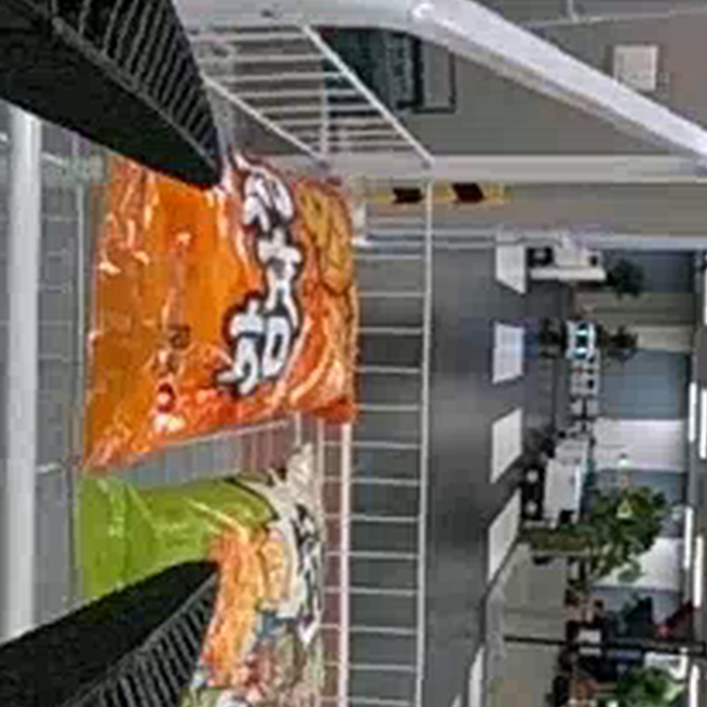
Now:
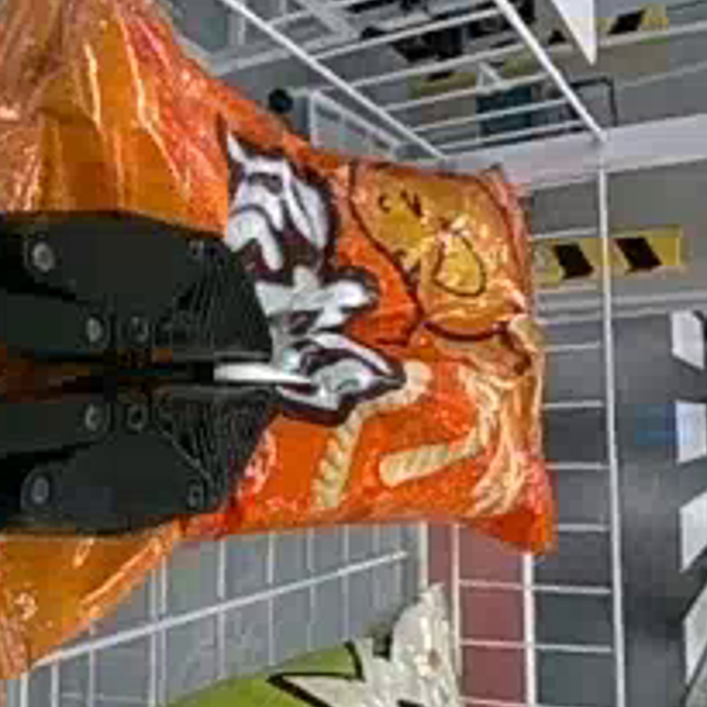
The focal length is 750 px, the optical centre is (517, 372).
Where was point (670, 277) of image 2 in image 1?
[494, 211]
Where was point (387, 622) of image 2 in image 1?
[283, 460]
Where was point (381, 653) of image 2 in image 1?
[280, 477]
